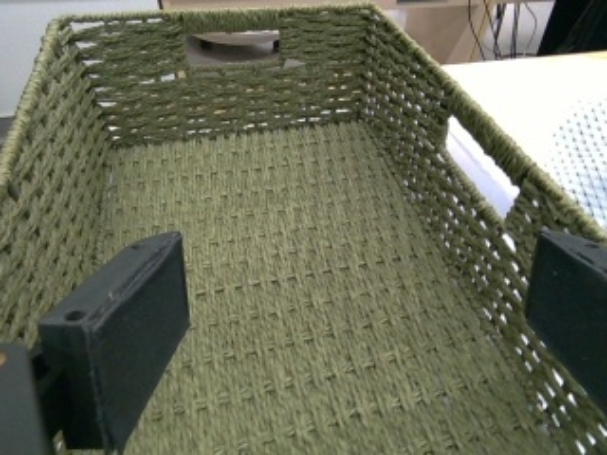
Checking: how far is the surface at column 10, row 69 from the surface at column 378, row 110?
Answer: Measured point to point, the surface at column 10, row 69 and the surface at column 378, row 110 are 52.6 inches apart.
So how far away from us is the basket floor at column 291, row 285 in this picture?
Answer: The basket floor at column 291, row 285 lies at roughly 11.2 inches from the camera.
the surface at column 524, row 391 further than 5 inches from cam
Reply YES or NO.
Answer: YES.
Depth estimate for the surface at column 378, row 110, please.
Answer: The surface at column 378, row 110 appears at a camera distance of 15.0 inches.
